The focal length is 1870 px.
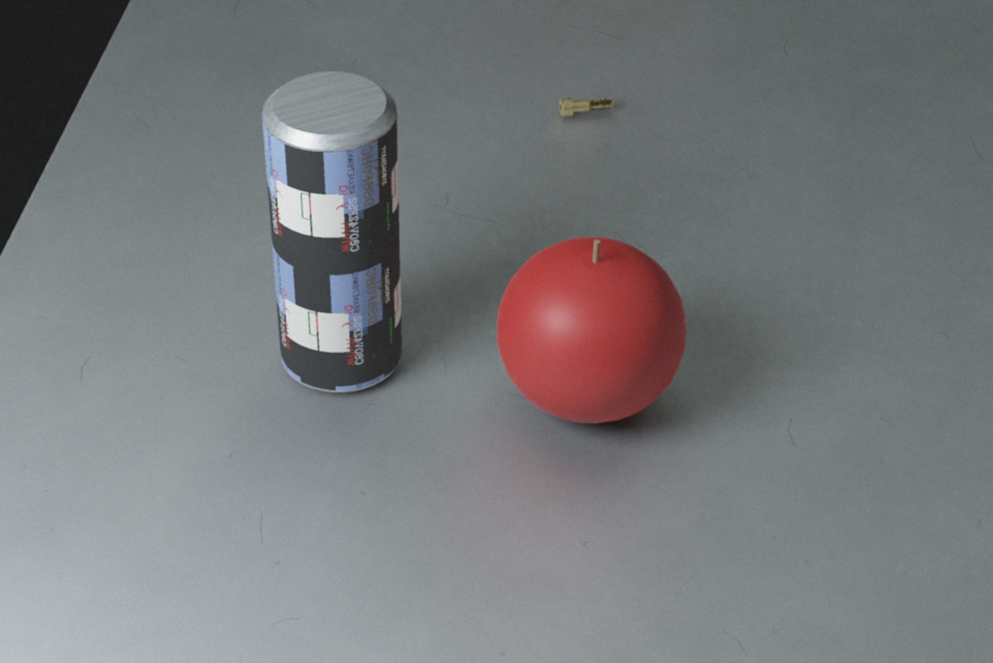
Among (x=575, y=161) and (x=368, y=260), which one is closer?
(x=368, y=260)

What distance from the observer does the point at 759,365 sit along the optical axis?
0.824 metres

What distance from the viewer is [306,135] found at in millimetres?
720

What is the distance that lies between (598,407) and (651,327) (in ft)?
0.131

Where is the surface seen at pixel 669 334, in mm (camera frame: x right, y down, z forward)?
(70, 1, 759)

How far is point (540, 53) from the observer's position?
3.334 ft

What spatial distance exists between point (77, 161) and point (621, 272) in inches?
12.59

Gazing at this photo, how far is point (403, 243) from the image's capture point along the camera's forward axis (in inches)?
34.90

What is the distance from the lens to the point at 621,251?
30.24 inches

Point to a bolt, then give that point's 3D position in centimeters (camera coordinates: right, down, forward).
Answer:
[583, 105], at (4.5, -11.7, 96.7)

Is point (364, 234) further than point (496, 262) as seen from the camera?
No

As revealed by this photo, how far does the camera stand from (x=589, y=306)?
29.40 inches

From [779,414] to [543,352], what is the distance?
11.6 cm

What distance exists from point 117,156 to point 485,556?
1.069 ft

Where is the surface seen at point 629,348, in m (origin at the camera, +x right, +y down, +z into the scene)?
(0.053, 0.007, 0.748)

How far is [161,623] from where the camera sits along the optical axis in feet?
2.316

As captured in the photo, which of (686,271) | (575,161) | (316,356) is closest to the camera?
(316,356)

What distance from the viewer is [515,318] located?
761 mm
